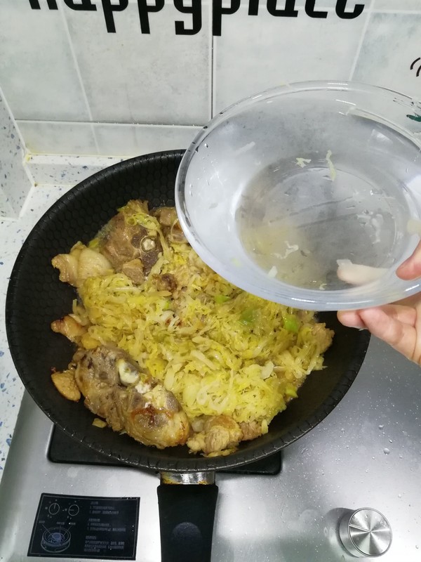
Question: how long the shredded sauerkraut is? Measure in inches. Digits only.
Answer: 8.2

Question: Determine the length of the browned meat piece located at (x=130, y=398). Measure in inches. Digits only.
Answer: 4.4

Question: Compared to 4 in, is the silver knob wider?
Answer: No

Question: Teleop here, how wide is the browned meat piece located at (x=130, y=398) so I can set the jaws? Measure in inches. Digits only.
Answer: 2.0

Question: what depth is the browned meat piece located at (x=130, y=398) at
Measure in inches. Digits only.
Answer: 21.3

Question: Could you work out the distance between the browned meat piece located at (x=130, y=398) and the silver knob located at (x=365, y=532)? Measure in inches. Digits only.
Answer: 8.8

